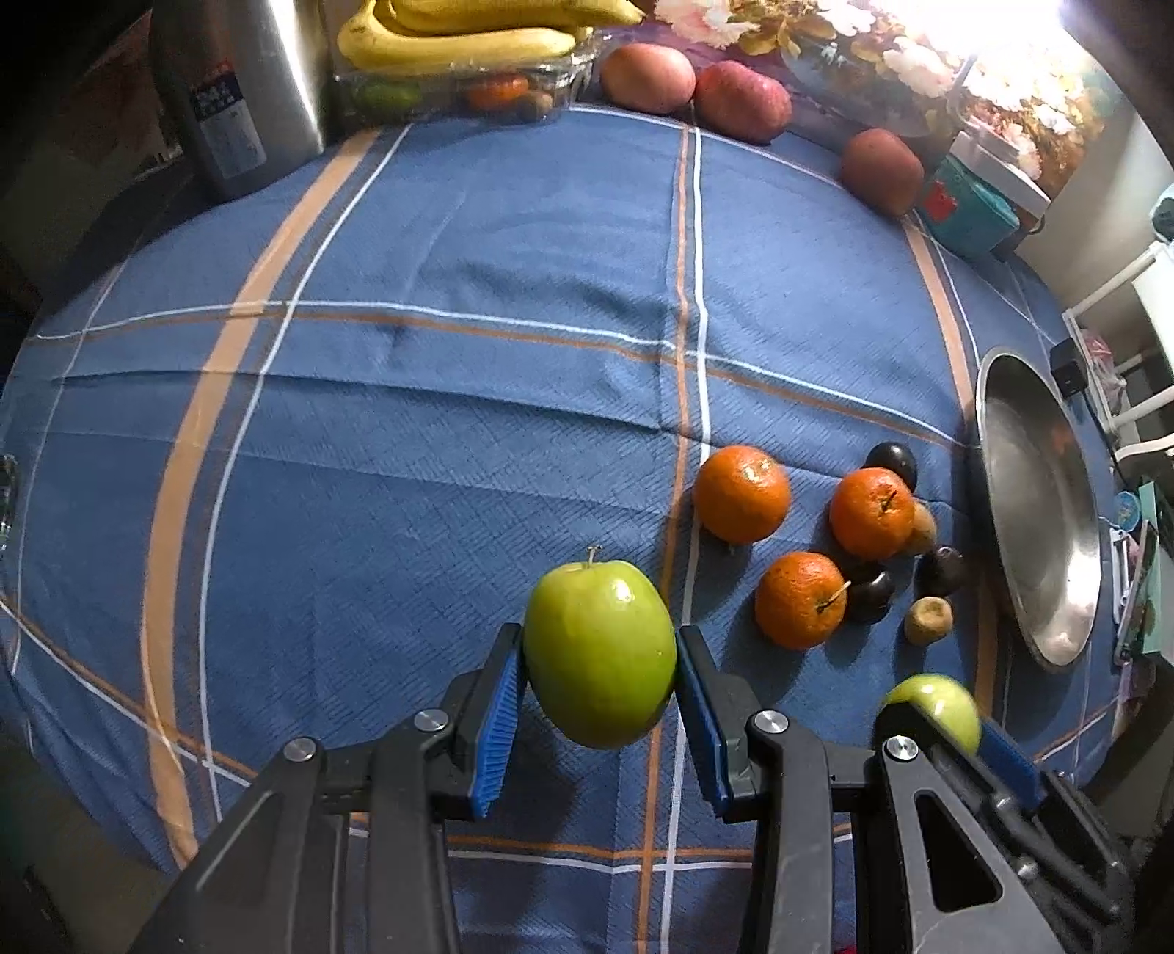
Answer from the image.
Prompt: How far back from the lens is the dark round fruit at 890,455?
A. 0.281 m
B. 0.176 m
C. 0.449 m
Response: B. 0.176 m

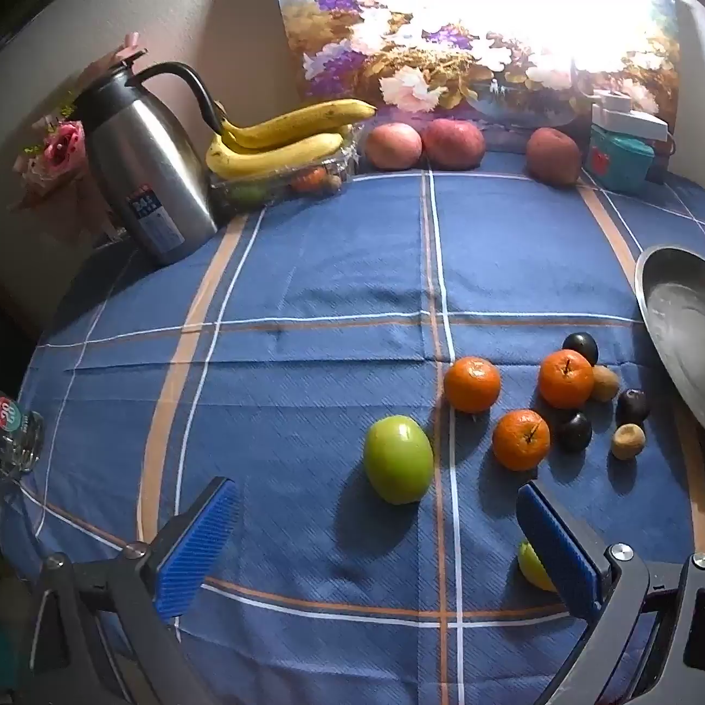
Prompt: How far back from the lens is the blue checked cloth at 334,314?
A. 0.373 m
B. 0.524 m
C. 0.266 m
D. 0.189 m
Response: C. 0.266 m

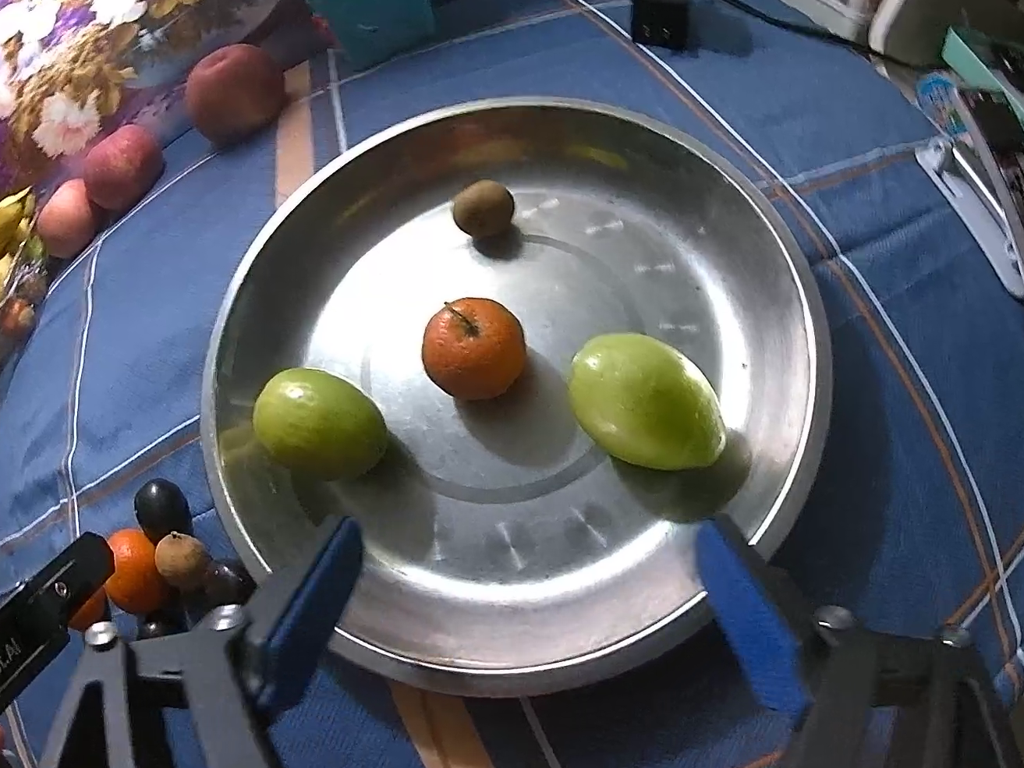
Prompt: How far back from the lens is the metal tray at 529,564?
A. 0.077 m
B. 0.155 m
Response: B. 0.155 m

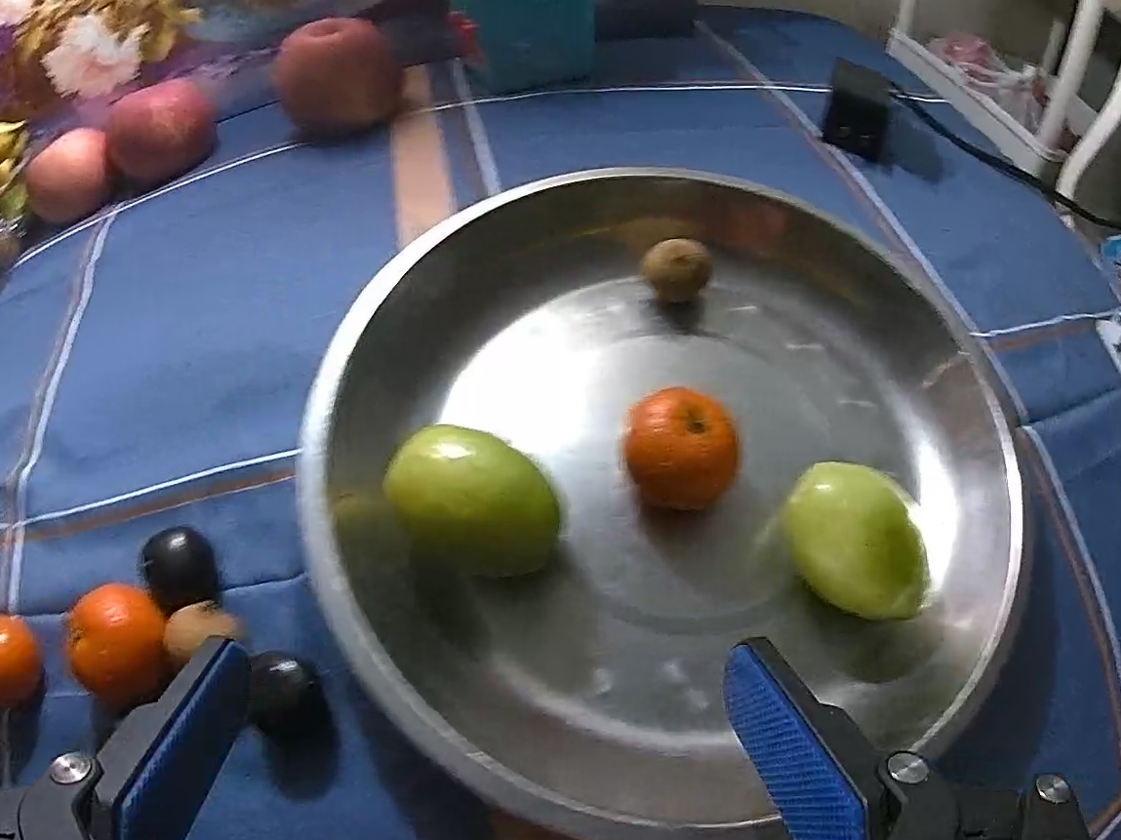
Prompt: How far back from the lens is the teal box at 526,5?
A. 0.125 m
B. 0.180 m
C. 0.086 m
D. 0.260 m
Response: D. 0.260 m

